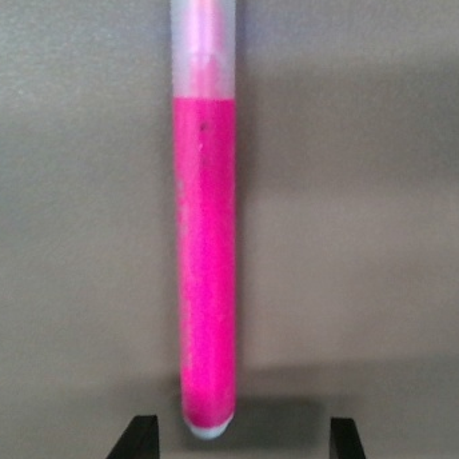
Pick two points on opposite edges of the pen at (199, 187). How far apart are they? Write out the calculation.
Physical size ≈ 1.5 cm
Edge pixels: (176, 187), (235, 187)
Apparent size = 235 - 176 = 59 px
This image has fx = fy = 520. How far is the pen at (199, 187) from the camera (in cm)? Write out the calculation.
Depth = focal length × physical size / apparent size = 520 × 1.5 / 59 = 13.2 cm
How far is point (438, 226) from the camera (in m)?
0.143
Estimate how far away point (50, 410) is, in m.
0.167
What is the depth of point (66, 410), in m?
0.167
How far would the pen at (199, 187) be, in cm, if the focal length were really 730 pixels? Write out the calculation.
Depth = focal length × physical size / apparent size = 730 × 1.5 / 59 = 18.6 cm
